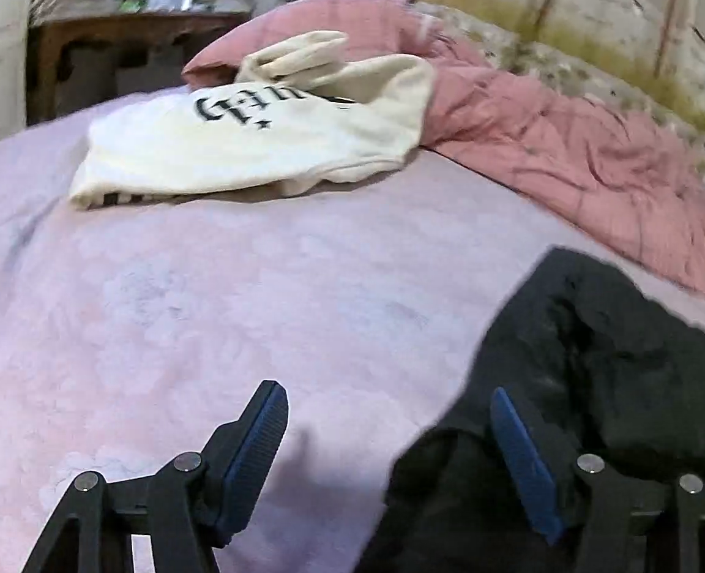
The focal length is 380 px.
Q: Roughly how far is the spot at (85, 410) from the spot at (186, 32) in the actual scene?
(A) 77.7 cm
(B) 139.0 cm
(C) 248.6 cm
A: B
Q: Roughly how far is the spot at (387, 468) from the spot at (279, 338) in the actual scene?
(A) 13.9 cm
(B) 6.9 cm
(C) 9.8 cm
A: C
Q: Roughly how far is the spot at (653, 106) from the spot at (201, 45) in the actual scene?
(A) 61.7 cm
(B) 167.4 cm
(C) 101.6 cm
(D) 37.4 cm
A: B
